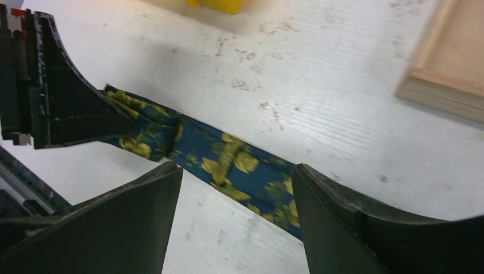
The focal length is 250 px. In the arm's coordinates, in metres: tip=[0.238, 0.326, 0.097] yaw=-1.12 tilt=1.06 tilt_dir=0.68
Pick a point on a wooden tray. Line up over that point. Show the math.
Wooden tray: pixel (442, 85)
Going straight down, the gripper lands at: (271, 169)
Offset right in the picture ~ 0.123 m
Offset up in the picture ~ 0.052 m
Picture right, in the arm's axes = (cos(yaw), sin(yaw)) = (cos(-1.12), sin(-1.12)) = (0.436, -0.900)
Picture up, in the arm's axes = (-sin(yaw), cos(yaw)) = (0.900, 0.436)
Move = offset right * picture right + offset up * picture up = 0.123 * (0.436, -0.900) + 0.052 * (0.900, 0.436) = (0.100, -0.088) m
Target = tip + move = (0.238, 0.326) + (0.100, -0.088) = (0.338, 0.238) m
Length of the move = sqrt(0.100**2 + (-0.088)**2) = 0.133 m
Lined up before moving (within 0.02 m)? 0.133 >= 0.02, so no
